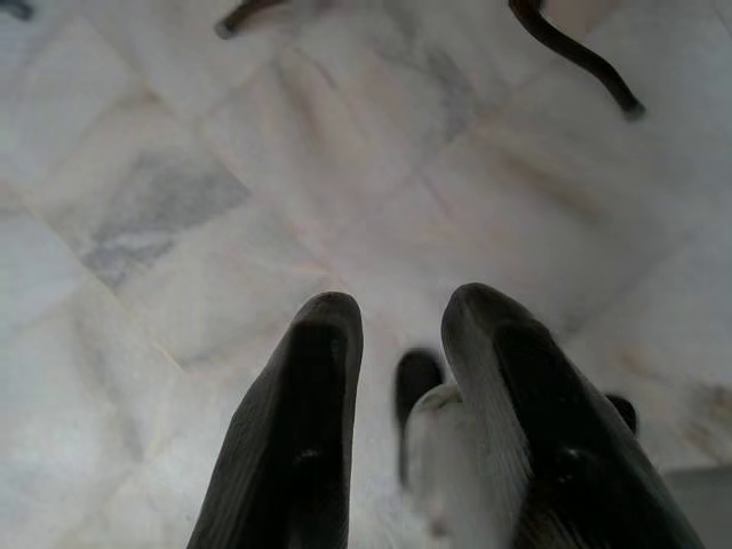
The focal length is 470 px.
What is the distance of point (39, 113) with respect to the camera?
29.73 inches

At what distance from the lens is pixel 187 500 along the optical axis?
0.639 m

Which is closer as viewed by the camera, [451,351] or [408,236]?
[451,351]

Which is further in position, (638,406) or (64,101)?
(64,101)

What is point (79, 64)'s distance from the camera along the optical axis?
2.548 ft

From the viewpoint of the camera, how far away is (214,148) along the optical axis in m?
0.694

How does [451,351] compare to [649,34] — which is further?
[649,34]

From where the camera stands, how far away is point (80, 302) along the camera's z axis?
676 millimetres

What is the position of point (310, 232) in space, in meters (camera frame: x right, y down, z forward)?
(-0.086, -0.060, 0.675)

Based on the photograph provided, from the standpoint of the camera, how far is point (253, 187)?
2.244ft

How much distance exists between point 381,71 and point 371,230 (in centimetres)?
24.4

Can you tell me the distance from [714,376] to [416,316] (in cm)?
41.6

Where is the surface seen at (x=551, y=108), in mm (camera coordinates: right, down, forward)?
(287, -263, 735)

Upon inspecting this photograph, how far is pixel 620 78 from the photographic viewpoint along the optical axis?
72.1 cm

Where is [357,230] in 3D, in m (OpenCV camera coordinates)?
(-0.018, -0.063, 0.674)

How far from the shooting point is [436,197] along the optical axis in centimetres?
67.9

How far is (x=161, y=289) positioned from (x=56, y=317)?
0.160 meters

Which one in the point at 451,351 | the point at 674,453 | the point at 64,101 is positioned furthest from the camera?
the point at 64,101

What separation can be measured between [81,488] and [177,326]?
0.258 metres

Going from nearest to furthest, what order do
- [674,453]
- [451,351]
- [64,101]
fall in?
[451,351] → [674,453] → [64,101]

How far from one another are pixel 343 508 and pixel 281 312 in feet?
2.000

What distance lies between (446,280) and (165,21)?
62.1 centimetres

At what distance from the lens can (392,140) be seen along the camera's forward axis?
687 millimetres
